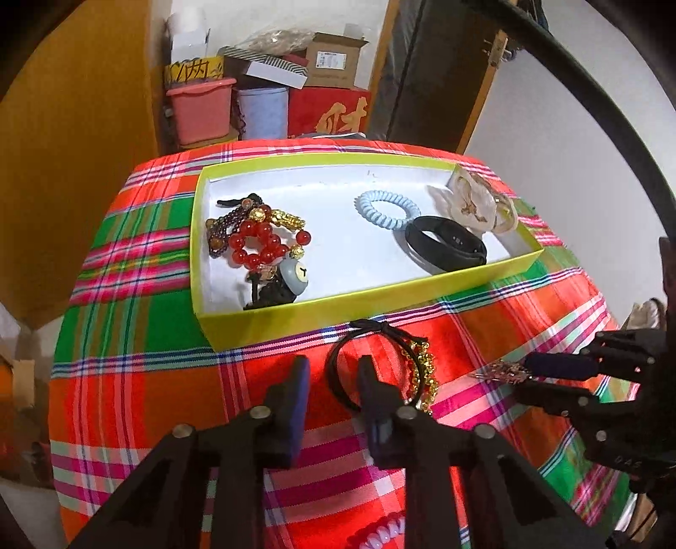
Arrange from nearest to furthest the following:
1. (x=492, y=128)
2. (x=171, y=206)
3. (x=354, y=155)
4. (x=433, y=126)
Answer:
(x=171, y=206), (x=354, y=155), (x=492, y=128), (x=433, y=126)

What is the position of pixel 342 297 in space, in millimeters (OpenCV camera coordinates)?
(3, 1, 117)

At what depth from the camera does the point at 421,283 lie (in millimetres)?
134

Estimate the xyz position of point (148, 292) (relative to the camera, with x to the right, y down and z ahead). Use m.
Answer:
(-0.120, -0.001, 0.136)

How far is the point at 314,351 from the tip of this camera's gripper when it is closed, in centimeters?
1.2

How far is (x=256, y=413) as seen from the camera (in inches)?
2.98

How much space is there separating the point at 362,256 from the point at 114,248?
0.656 feet

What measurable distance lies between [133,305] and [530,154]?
2008mm

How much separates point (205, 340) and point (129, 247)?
0.378ft

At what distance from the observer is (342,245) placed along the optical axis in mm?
181

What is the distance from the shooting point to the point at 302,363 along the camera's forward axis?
0.369ft

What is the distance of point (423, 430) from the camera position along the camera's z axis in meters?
0.068

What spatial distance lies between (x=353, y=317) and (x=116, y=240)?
0.203 meters

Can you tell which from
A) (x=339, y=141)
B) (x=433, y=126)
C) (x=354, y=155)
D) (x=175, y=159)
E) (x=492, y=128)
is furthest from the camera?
(x=433, y=126)

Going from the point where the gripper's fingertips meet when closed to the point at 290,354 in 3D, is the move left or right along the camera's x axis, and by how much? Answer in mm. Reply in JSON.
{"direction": "left", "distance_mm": 22}

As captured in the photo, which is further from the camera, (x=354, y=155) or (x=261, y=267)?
(x=354, y=155)

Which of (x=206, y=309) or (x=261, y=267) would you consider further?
(x=261, y=267)

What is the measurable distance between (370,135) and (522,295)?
1769mm

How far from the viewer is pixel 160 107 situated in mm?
441

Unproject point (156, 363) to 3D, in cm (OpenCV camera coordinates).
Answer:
(-9.5, 3.7, 11.1)

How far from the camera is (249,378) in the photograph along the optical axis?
0.389ft

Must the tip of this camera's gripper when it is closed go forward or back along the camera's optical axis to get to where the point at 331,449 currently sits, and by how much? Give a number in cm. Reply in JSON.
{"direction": "back", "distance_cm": 2.6}

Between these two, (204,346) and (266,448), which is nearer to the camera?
(266,448)

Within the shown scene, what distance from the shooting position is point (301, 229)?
160 mm

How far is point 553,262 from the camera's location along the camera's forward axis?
23.6 centimetres

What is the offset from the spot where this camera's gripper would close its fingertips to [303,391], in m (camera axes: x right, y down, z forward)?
(-0.012, 0.003, -0.033)

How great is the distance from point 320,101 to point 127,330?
1077mm
